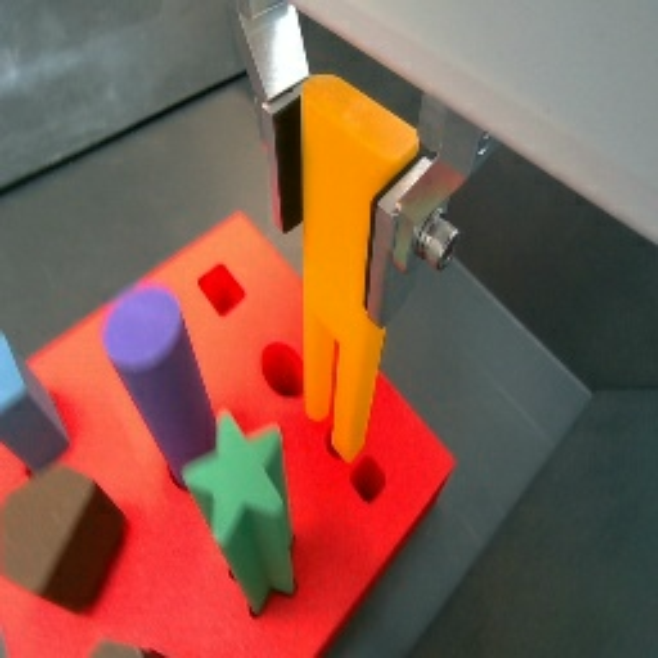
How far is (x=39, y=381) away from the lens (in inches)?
9.77

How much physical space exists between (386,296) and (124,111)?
46.7cm

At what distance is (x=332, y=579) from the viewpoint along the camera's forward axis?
21.4cm

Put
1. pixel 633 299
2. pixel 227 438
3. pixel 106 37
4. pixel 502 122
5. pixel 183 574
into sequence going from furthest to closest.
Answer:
pixel 106 37 → pixel 633 299 → pixel 183 574 → pixel 227 438 → pixel 502 122

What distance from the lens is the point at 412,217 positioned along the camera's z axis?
0.335 ft

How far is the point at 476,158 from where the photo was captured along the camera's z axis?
0.095 metres

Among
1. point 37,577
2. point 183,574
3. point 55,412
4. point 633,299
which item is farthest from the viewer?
point 633,299

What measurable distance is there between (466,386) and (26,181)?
482mm

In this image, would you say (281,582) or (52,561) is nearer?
(52,561)

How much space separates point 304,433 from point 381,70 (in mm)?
284

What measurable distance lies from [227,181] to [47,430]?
0.275 metres

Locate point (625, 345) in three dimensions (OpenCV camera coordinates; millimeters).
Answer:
(227, 9, 296)

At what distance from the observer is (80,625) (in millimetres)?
202

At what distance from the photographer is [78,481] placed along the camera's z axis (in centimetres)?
18.5

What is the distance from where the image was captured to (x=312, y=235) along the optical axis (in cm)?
15.3

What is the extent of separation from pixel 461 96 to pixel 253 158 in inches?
16.45

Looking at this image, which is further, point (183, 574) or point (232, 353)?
point (232, 353)

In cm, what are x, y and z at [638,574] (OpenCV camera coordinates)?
(15.9, 9.2, 20.0)

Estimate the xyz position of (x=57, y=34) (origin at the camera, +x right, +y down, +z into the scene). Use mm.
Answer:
(-293, -246, 442)

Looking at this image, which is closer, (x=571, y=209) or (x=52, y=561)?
(x=52, y=561)

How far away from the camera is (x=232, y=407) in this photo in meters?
0.260

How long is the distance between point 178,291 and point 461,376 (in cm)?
23.1

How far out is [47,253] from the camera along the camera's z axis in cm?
38.9
